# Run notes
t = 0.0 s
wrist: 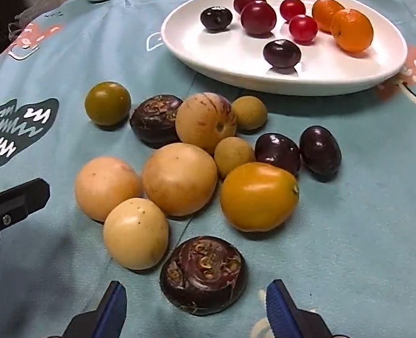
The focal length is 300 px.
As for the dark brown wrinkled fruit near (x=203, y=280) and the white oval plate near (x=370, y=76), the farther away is the white oval plate.
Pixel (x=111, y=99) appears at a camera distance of 0.23 m.
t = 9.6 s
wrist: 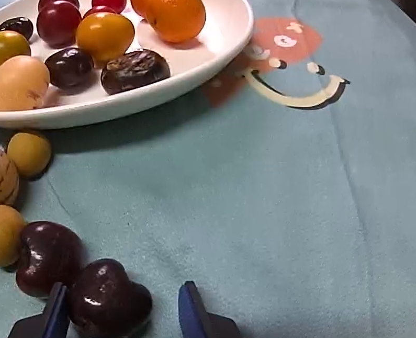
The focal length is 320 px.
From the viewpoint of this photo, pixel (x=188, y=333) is 0.10 m away.
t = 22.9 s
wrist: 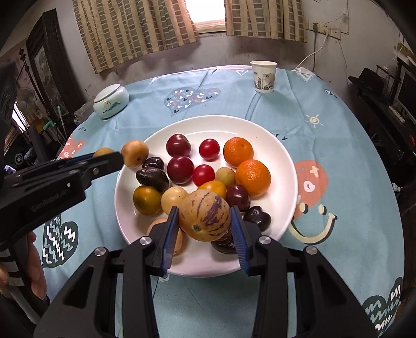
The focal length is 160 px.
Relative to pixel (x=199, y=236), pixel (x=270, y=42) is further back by 0.58 m.
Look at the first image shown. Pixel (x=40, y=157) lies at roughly 0.24 m from the camera.
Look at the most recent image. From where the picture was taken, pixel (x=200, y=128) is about 0.28 m away.
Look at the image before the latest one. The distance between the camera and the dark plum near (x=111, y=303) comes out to 0.10 m.
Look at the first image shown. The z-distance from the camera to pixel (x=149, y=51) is 0.33 m.
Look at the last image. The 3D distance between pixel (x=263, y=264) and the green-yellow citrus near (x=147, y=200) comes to 0.16 m.
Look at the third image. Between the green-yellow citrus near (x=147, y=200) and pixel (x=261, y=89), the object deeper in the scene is pixel (x=261, y=89).
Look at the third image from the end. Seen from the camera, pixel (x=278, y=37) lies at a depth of 0.30 m.
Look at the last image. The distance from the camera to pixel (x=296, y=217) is 0.18 m.
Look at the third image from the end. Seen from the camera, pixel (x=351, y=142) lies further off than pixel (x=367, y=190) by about 0.03 m.
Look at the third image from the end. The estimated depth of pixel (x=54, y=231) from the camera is 0.18 m.
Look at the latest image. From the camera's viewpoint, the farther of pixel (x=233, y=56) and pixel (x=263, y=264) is pixel (x=233, y=56).
